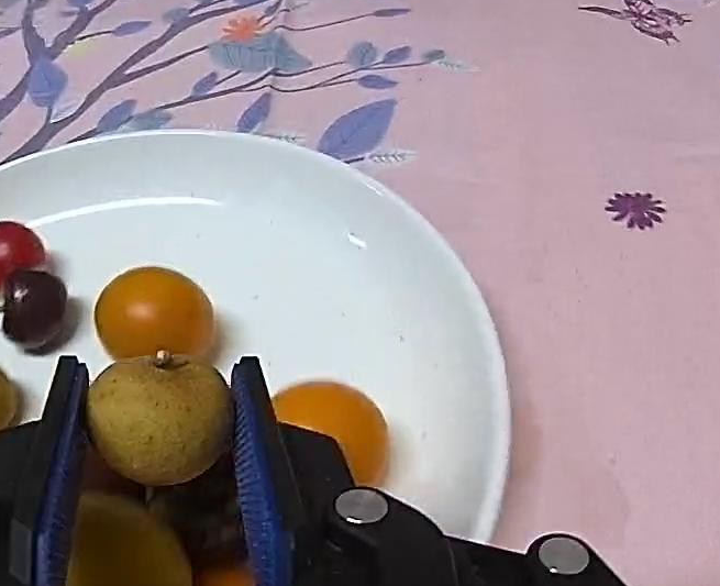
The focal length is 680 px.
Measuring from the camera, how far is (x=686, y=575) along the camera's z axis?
16.9cm

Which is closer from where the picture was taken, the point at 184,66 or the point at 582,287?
the point at 582,287

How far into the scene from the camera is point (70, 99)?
35.3 centimetres

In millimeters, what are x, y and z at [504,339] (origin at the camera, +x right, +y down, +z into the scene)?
(51, 17, 234)

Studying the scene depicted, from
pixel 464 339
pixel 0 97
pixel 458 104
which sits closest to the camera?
pixel 464 339

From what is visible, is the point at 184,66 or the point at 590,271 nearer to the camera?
the point at 590,271

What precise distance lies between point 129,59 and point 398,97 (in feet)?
0.554

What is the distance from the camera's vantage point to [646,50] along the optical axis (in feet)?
1.170

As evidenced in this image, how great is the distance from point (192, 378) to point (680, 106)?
1.004 feet

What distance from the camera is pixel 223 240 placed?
25.4cm

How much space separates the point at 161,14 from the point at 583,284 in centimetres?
32.4

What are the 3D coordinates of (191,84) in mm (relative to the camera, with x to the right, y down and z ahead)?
(-92, -117, 357)

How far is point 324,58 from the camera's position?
0.364 m

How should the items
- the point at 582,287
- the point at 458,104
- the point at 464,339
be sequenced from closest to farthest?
1. the point at 464,339
2. the point at 582,287
3. the point at 458,104

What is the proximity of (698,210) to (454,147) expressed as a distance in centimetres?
11.7

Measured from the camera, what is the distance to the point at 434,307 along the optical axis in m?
0.213

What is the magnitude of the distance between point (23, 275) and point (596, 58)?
31.5cm

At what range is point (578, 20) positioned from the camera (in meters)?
0.385

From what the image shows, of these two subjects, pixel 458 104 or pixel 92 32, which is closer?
pixel 458 104

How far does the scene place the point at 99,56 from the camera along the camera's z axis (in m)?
0.382

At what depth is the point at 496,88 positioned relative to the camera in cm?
33.9

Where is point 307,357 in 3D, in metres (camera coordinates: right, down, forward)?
(-0.017, 0.021, 0.224)

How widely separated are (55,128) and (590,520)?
0.321 m
